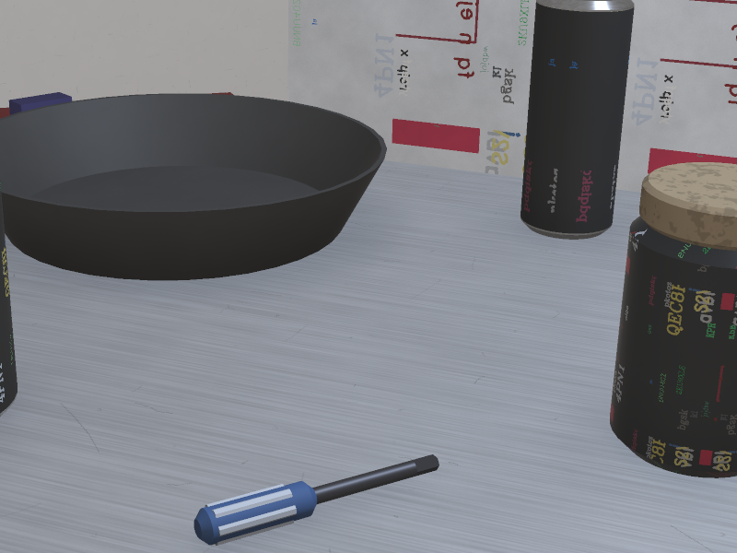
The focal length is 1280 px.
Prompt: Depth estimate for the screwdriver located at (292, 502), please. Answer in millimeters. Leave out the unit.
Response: 440

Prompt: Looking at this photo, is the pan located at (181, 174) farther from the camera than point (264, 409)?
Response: Yes.

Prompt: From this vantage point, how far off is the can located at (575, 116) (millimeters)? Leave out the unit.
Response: 696

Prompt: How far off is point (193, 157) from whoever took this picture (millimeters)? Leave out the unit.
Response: 827

